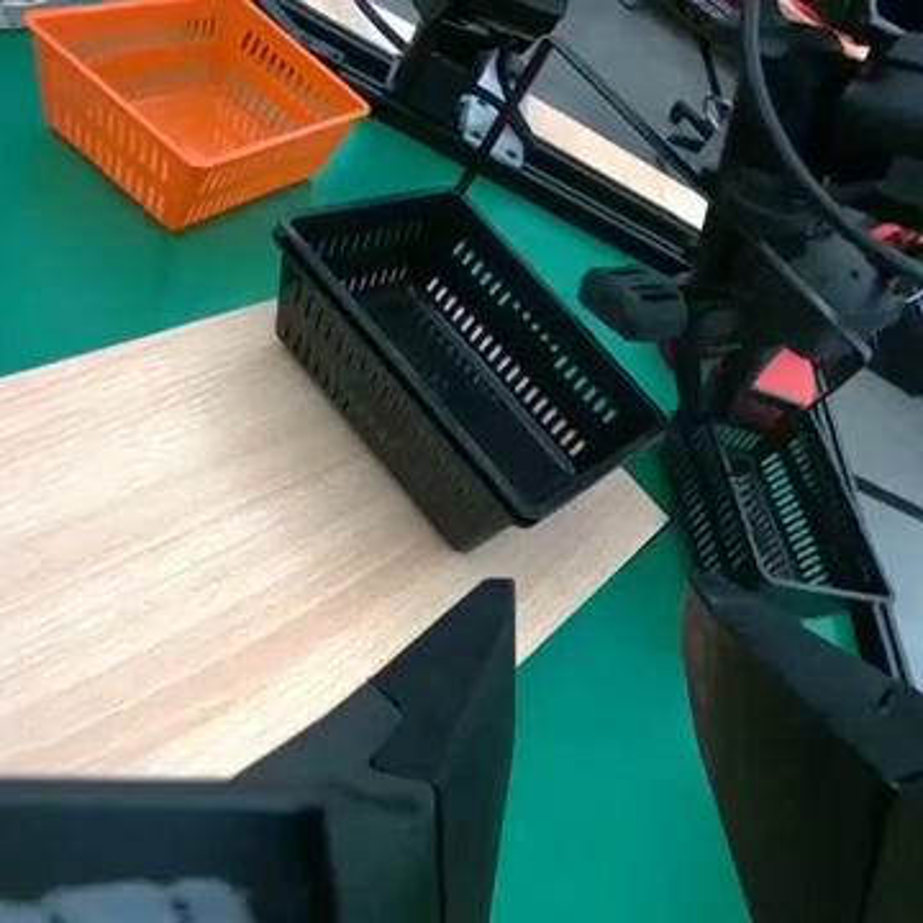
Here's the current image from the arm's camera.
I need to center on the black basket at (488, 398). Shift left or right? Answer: Left.
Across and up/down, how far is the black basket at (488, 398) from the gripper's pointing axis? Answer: 0.026 metres to the left and 0.058 metres down.
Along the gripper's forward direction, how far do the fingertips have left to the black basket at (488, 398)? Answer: Approx. 0.301 metres.
